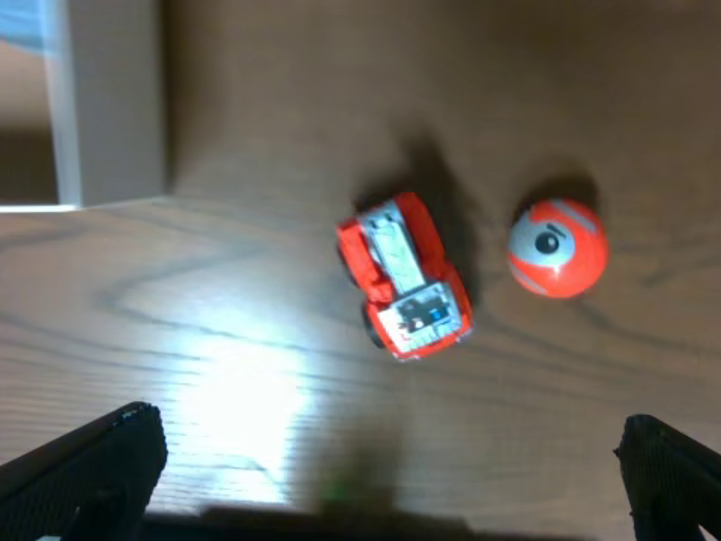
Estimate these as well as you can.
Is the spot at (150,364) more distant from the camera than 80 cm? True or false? false
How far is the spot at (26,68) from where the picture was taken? Its depth is about 30.1 cm.
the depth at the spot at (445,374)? It's about 33.5 cm away.
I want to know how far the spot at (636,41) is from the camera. Somewhere near 29.4 cm.
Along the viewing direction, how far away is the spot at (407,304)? Around 23.7 cm.
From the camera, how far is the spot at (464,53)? 29.7 cm.
